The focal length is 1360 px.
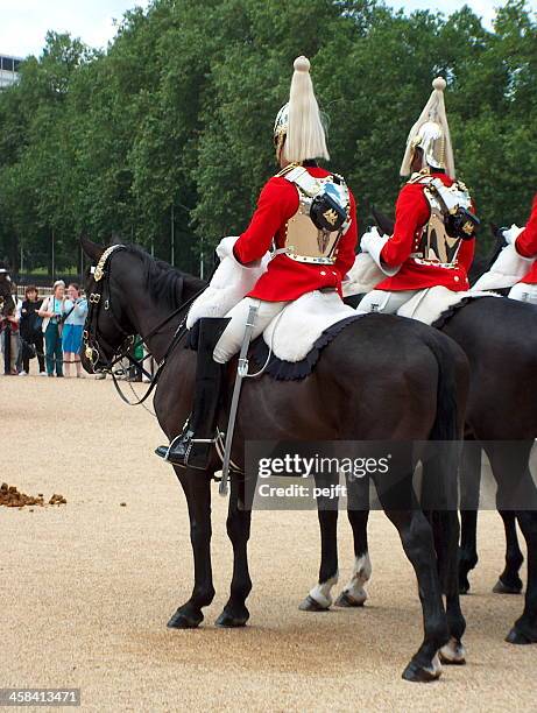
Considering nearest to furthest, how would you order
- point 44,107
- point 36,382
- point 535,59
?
point 36,382
point 535,59
point 44,107

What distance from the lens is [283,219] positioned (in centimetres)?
673

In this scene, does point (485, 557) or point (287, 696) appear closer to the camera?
point (287, 696)

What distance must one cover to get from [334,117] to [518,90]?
20.0 feet

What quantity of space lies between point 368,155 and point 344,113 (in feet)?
5.89

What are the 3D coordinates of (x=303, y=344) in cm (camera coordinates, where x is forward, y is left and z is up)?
(641, -16, 6)

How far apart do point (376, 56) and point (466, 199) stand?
105ft

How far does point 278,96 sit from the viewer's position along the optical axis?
40250 millimetres

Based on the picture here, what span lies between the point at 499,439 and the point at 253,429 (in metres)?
1.36

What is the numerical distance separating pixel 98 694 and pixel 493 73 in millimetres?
32368

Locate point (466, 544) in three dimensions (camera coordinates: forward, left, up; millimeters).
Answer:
(8359, -1213, -1153)

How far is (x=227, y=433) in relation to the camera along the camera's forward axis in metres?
6.75

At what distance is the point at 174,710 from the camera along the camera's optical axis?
5367mm

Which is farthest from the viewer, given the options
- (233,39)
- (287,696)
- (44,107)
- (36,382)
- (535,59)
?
(44,107)

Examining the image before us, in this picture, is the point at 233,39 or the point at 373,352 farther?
the point at 233,39

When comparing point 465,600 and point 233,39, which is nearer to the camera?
point 465,600

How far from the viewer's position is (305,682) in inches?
230

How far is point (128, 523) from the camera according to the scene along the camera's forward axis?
10109mm

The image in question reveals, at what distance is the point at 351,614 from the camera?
24.4ft

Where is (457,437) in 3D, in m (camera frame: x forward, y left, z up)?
(6.13, -0.85, -0.36)

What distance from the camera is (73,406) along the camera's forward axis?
20.3 m

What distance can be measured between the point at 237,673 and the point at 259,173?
3657 centimetres

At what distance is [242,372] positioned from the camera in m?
6.65
